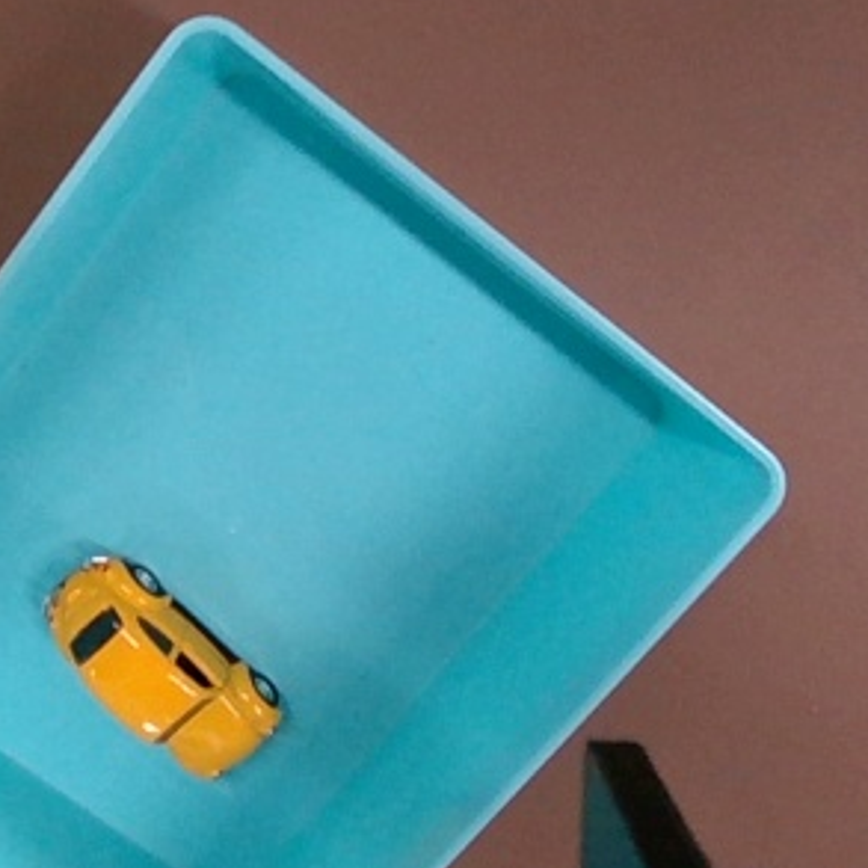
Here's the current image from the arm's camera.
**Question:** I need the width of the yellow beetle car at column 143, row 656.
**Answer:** roughly 0.048 metres

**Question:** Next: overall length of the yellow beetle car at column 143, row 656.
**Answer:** roughly 0.105 metres

